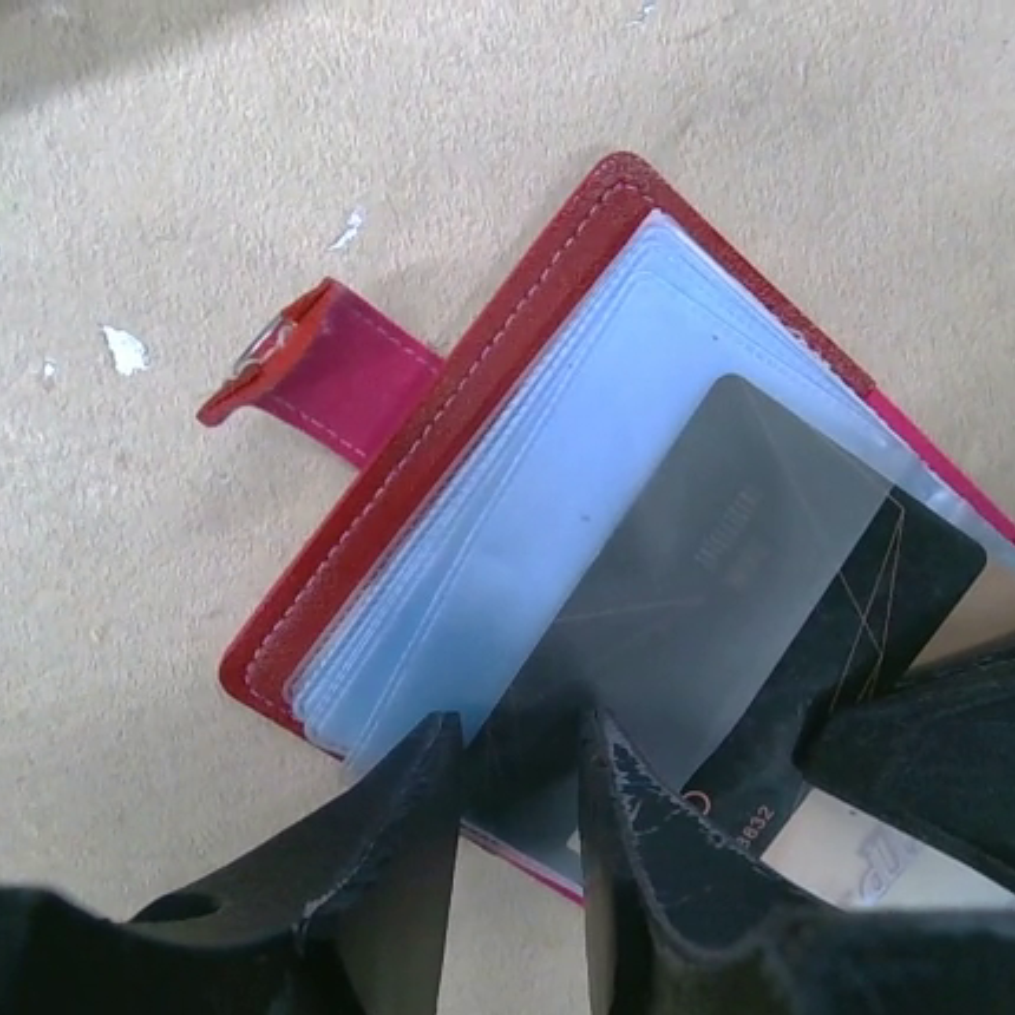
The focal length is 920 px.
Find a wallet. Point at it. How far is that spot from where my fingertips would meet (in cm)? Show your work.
Where the fingertips would meet: pixel (518, 729), depth ≈ 14.8 cm
Wallet: pixel (643, 501), depth ≈ 14.5 cm
Ahead = object depth - fingertip depth = 14.5 - 14.8 = -0.3 cm
Right of the fingertips ≈ 2.0 cm
Down from the fingertips ≈ -3.6 cm
Total distance = √(ahead² + right² + down²) = √((-0.3)² + 2.0² + (-3.6)²) = 4.1 cm
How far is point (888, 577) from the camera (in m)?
0.156
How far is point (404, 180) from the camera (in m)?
0.135
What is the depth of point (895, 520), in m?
0.155
